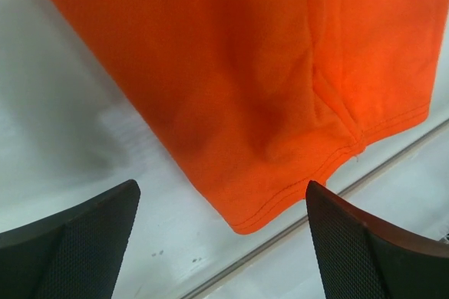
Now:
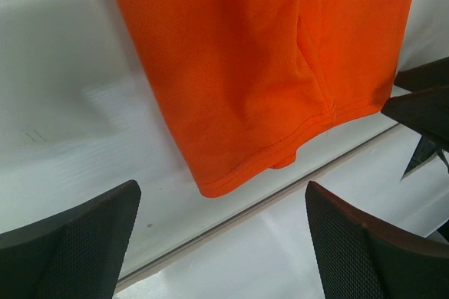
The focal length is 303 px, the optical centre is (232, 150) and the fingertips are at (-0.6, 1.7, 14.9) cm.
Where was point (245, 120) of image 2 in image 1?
[268, 166]
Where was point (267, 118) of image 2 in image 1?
[290, 160]
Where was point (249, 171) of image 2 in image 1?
[279, 206]
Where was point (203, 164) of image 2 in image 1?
[233, 208]
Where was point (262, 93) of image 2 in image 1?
[283, 141]
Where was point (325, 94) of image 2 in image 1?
[351, 128]
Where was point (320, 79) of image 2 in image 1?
[344, 116]
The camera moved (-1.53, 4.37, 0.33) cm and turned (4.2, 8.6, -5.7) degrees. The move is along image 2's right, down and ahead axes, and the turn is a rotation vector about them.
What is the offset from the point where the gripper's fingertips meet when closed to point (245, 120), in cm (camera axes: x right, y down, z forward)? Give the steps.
Same point in image 1: (268, 166)
Lens distortion: small
With the camera's turn undone = (268, 166) rotated by (-4.2, -8.6, 5.7) degrees = (220, 189)
Disparity in y = 189 - 120 = 69 px
Pixels from centre = 189 - 150 = 39 px
Depth = (focal length × move down - pixels from centre × move ahead) / disparity = (303 × 4.37 - 39 × 0.33) / 69 = (1324.11 - 12.87) / 69 = 1311.24 / 69 = 19.0 cm
Right of the camera = (x - centre x) × depth / focal length = (245 - 232) × 19.0 / 303 = 0.8 cm
Down from the camera = (y - centre y) × depth / focal length = (120 - 150) × 19.0 / 303 = -1.9 cm
From the fingertips = (right, down, depth) - fingertips = (0.8, -1.9, 19.0) - (-0.6, 1.7, 14.9) = (1.4, -3.6, 4.1) cm
Would closing now pinch that exact spot? no
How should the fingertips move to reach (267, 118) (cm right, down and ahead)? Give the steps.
Same point in image 1: (290, 160)
Lens distortion: small
With the camera's turn undone = (290, 160) rotated by (-4.2, -8.6, 5.7) degrees = (242, 185)
Disparity in y = 185 - 118 = 67 px
Pixels from centre = 185 - 150 = 35 px
Depth = (focal length × move down - pixels from centre × move ahead) / disparity = (303 × 4.37 - 35 × 0.33) / 67 = (1324.11 - 11.55) / 67 = 1312.56 / 67 = 19.6 cm
Right of the camera = (x - centre x) × depth / focal length = (267 - 232) × 19.6 / 303 = 2.3 cm
Down from the camera = (y - centre y) × depth / focal length = (118 - 150) × 19.6 / 303 = -2.1 cm
From the fingertips = (right, down, depth) - fingertips = (2.3, -2.1, 19.6) - (-0.6, 1.7, 14.9) = (2.9, -3.8, 4.7) cm
Would closing now pinch that exact spot? no
